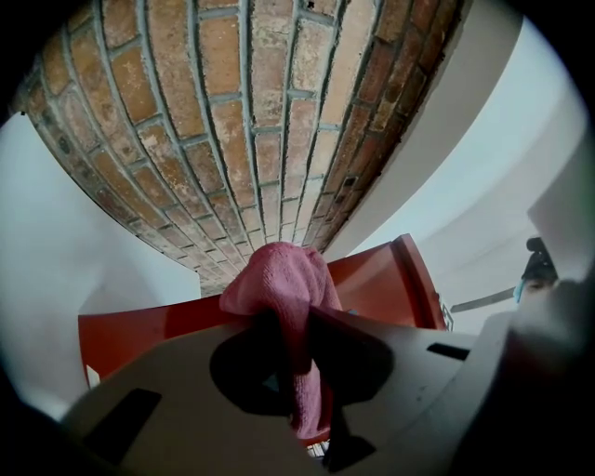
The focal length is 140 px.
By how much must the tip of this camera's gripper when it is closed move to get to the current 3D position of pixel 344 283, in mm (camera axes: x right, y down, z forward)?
(43, -8, 26)

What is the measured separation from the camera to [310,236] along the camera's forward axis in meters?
0.64

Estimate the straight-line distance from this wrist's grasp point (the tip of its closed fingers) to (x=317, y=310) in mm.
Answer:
23

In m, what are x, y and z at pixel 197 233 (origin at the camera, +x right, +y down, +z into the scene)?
(-0.288, -0.017, 0.363)

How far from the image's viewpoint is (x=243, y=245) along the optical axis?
51.7 centimetres

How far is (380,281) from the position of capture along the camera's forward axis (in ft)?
0.46

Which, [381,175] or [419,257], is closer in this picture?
[419,257]

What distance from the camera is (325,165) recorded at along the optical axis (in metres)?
0.30

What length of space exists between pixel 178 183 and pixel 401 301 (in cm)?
40.2

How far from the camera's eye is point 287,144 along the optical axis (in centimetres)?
23.2

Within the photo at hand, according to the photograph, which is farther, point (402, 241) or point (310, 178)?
point (310, 178)

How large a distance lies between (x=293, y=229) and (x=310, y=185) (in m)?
0.21

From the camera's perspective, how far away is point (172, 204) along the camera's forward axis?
24.6 cm

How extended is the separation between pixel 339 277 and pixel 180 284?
1.998 ft

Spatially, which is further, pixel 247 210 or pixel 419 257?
pixel 247 210

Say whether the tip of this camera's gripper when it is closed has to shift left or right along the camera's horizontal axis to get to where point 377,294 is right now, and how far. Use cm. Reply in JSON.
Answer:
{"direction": "right", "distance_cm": 8.2}

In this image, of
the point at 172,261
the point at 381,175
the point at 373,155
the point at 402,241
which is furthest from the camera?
the point at 172,261

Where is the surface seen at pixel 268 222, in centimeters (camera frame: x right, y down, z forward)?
(-8.6, -5.4, 43.8)

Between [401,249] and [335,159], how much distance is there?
0.808ft

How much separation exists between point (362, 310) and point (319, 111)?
0.984 ft

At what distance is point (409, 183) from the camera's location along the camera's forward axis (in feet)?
0.82

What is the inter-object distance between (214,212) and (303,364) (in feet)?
1.16

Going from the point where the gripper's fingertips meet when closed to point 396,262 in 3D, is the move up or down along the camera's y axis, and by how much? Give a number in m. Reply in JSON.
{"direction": "up", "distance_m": 0.024}

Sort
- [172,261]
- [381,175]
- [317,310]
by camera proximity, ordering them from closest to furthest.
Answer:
[317,310]
[381,175]
[172,261]

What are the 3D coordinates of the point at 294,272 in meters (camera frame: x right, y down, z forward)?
(-0.001, 0.024, 0.097)

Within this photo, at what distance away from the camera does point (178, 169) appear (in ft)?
0.63

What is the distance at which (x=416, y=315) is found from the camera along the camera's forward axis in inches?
4.79
